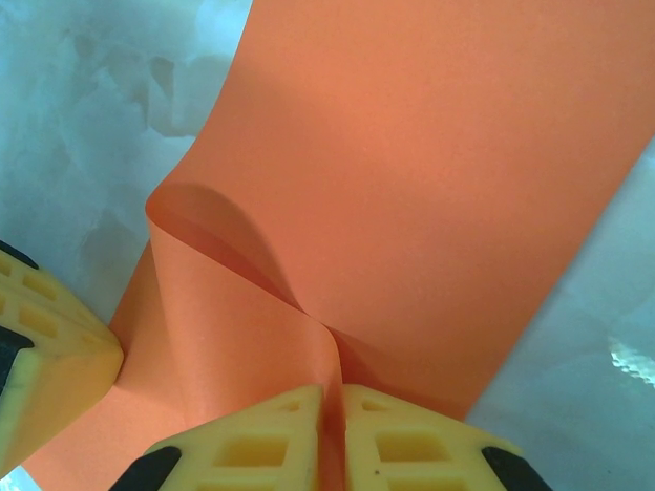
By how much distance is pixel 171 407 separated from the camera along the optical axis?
0.113 meters

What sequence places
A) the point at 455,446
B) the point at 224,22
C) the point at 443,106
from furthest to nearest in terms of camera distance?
1. the point at 224,22
2. the point at 443,106
3. the point at 455,446

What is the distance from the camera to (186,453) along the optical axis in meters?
0.062

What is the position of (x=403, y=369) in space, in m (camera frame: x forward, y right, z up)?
(0.090, 0.017, -0.027)

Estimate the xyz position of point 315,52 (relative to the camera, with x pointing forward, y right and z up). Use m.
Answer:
(0.100, -0.003, 0.047)

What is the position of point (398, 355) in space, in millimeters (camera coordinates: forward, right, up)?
(90, 16, -24)

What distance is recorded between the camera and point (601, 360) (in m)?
0.076

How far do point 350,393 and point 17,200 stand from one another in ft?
0.441

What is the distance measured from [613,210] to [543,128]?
2.0 centimetres

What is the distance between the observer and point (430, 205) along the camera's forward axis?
88 millimetres

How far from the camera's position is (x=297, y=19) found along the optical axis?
0.336 ft

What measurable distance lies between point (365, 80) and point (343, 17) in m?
0.017

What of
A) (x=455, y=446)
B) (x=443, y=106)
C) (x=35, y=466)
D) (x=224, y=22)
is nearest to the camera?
(x=455, y=446)

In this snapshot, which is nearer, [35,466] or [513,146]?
[513,146]

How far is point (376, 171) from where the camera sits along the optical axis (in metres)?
0.093

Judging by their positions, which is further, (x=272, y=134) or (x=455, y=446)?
(x=272, y=134)

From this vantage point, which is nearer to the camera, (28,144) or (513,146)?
(513,146)

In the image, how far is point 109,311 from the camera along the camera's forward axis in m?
0.124

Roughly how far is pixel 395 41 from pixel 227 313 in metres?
0.076

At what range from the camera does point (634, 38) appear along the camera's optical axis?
2.98 inches

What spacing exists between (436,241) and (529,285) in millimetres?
20

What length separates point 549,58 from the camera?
8.1 cm
